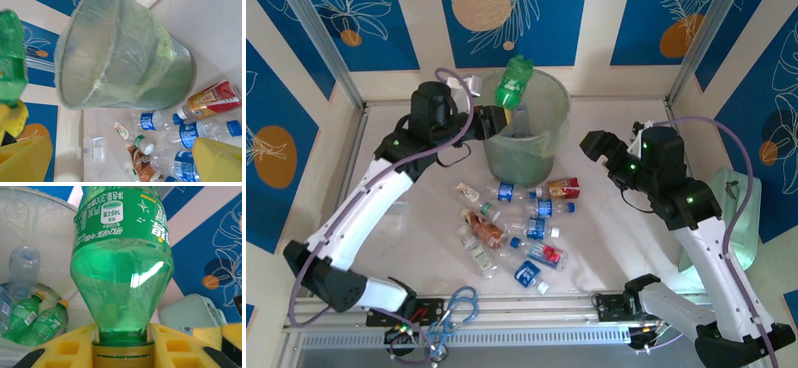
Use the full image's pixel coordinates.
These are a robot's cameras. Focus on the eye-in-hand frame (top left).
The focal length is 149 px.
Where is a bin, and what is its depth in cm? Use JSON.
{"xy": [125, 57], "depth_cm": 21.0}
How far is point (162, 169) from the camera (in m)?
0.362
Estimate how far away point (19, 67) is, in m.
0.217
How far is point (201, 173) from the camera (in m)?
0.086
